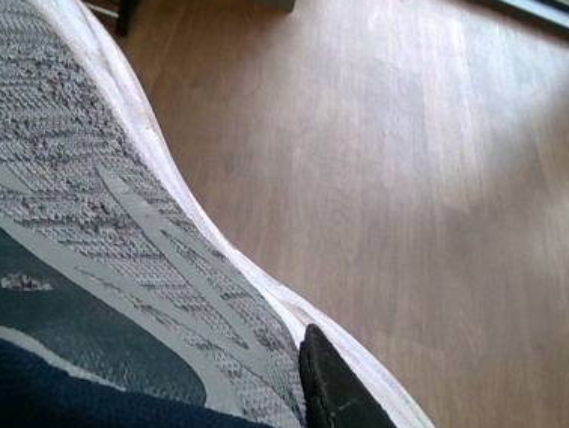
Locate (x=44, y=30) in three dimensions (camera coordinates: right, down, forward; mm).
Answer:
(-54, -41, 130)

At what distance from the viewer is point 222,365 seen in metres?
0.076

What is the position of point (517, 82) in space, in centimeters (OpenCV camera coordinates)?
(50.0, -28.5, 132.6)

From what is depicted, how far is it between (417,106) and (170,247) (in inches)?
41.27

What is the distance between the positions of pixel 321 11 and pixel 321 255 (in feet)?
2.102

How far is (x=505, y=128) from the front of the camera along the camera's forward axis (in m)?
1.162

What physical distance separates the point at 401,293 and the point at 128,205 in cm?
70.2

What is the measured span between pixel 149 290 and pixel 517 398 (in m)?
0.747

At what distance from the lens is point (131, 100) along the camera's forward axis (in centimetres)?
14.3

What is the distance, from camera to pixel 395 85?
1118 mm

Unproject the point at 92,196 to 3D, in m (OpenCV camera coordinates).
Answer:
(-0.033, -0.003, 0.102)

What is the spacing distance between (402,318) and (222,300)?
686 mm

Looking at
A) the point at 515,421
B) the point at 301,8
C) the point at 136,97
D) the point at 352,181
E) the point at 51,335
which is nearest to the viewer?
the point at 51,335

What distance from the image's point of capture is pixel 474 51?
135.1 cm

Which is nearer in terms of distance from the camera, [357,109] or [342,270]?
[342,270]

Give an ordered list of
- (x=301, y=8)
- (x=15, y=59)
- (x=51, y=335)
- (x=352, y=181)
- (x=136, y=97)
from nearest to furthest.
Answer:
1. (x=51, y=335)
2. (x=15, y=59)
3. (x=136, y=97)
4. (x=352, y=181)
5. (x=301, y=8)

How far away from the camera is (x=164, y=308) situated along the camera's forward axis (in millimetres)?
84

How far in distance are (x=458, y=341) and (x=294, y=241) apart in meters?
0.238

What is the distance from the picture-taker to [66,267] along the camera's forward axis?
8.2 centimetres

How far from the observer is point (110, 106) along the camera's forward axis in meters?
0.125

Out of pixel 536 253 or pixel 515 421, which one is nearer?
pixel 515 421

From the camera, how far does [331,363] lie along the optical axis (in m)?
0.083

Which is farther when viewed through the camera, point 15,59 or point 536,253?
point 536,253
